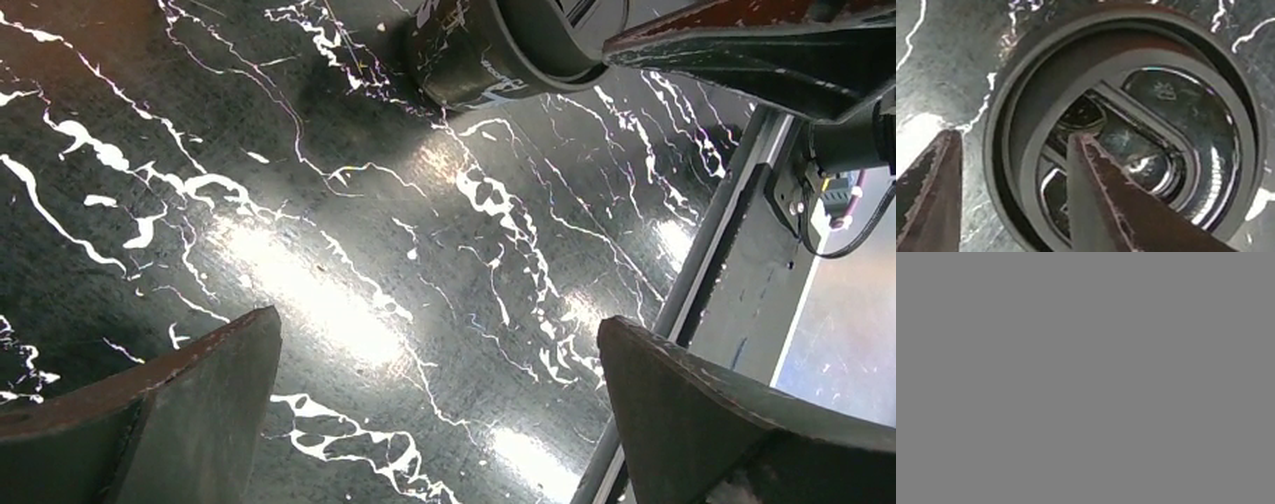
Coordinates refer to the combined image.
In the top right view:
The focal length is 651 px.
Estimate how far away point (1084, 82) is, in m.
0.176
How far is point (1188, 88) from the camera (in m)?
0.186
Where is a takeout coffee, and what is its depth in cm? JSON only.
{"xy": [1181, 140], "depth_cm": 18.4}
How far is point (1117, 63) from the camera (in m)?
0.178
